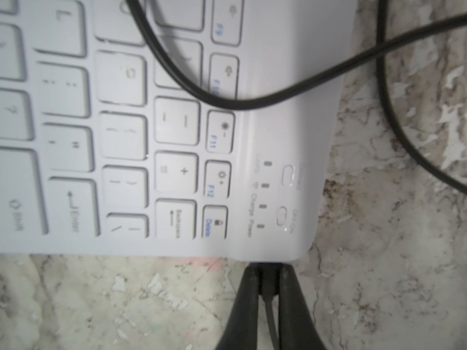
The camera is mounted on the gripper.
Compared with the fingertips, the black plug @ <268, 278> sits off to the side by 0.002 m to the right.
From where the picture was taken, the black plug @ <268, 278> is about 0.094 m away.
